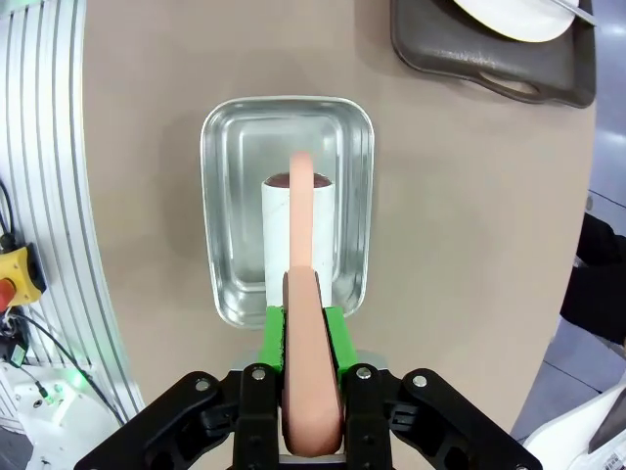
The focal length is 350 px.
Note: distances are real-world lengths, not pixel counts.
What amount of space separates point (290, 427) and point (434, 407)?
41 mm

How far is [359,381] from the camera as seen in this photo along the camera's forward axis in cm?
10.1

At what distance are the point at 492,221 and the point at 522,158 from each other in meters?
0.082

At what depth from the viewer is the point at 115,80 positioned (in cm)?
25.4

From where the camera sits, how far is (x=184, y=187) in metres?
0.298

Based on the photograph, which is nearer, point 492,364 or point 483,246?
point 483,246

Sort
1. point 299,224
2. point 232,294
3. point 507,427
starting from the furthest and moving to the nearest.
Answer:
1. point 507,427
2. point 232,294
3. point 299,224

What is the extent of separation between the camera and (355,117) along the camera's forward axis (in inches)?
10.16

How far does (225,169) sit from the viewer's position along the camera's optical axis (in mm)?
298

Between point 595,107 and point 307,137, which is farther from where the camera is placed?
point 595,107

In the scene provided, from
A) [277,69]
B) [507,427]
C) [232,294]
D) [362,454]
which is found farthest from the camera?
[507,427]

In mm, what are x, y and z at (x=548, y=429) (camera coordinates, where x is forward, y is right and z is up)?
(619, 547, -438)

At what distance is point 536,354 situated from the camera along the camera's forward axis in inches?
18.29

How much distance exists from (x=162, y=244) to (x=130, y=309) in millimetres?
83

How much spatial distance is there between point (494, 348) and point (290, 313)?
41.2cm

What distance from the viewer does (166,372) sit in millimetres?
358

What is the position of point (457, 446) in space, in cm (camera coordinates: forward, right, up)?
(8.0, 3.9, -5.5)

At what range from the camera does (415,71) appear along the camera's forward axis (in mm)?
298

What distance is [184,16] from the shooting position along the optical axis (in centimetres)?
24.8

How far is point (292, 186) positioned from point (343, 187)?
0.453ft

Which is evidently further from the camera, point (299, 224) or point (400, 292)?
point (400, 292)

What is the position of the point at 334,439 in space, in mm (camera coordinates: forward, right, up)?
(91, 6, -56)

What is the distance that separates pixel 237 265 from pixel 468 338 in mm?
302
